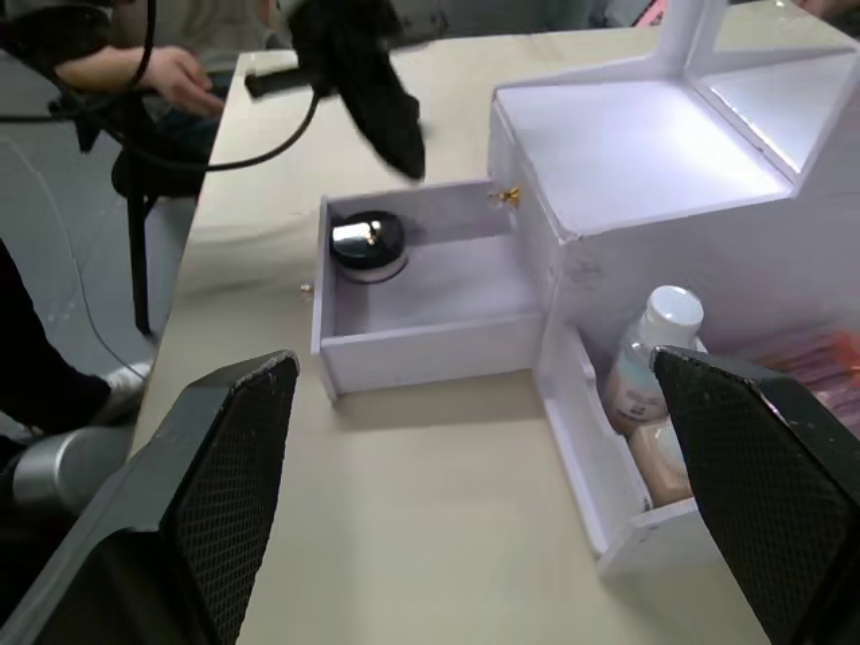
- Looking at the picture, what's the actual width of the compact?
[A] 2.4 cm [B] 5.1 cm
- B
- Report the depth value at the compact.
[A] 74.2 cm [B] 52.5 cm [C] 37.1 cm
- C
